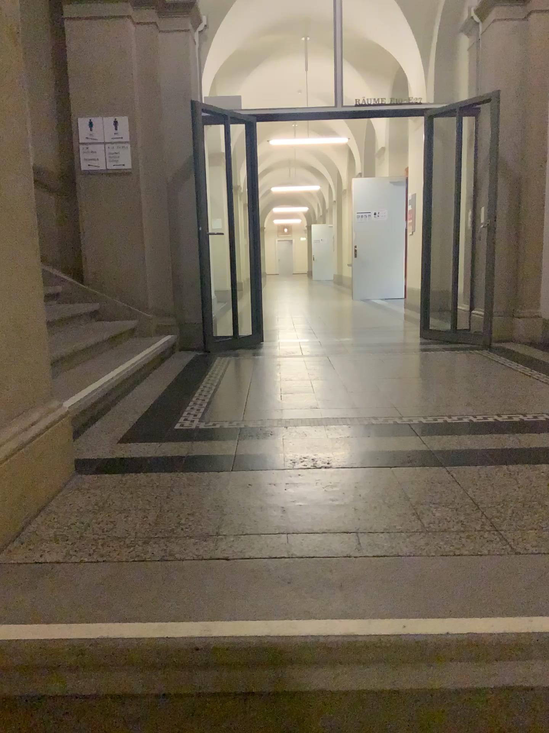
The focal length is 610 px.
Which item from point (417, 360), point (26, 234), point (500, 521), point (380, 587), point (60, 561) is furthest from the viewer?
point (417, 360)

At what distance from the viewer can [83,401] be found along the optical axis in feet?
8.42

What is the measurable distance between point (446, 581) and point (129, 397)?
242 cm

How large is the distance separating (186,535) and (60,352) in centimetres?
246

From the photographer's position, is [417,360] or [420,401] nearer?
[420,401]

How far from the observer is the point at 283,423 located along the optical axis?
9.70 ft

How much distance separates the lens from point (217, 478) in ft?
7.34

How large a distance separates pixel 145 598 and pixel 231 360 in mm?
3454

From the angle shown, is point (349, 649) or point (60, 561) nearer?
point (349, 649)

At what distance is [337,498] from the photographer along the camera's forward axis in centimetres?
201

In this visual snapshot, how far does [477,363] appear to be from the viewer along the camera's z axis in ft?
14.4

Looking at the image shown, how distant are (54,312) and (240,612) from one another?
407cm

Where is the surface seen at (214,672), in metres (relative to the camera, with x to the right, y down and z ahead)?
(-0.13, 0.67, 1.30)

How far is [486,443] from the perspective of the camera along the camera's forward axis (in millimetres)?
2531

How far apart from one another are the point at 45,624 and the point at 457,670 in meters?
0.90

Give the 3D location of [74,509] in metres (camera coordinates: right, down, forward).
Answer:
(-0.64, 0.49, 1.96)

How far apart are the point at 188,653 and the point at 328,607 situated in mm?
321

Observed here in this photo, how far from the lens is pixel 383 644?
50.2 inches

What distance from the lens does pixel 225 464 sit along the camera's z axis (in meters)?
2.39

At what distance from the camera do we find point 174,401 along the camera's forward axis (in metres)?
3.49

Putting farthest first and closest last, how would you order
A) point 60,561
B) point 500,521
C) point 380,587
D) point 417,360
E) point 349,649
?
point 417,360 → point 500,521 → point 60,561 → point 380,587 → point 349,649

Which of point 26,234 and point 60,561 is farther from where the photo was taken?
point 26,234

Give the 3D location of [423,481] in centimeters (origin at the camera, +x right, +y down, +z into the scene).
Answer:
(53, 43, 214)
